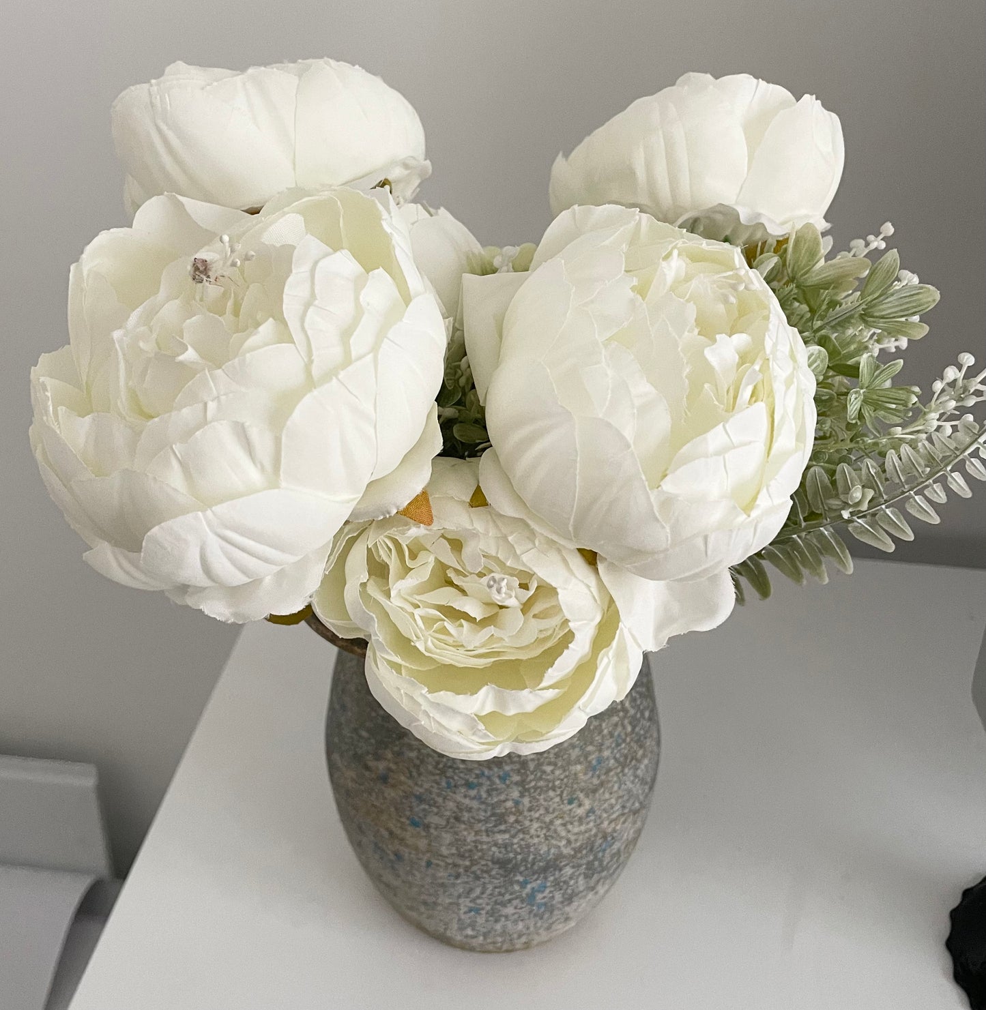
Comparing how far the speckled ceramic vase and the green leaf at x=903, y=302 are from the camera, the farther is the speckled ceramic vase.
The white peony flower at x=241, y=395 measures 0.117 metres across.
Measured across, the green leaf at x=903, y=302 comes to 0.010 metres.
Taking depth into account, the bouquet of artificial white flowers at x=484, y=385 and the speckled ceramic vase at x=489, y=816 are 0.202 metres apart.
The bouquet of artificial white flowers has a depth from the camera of 0.489 metres.
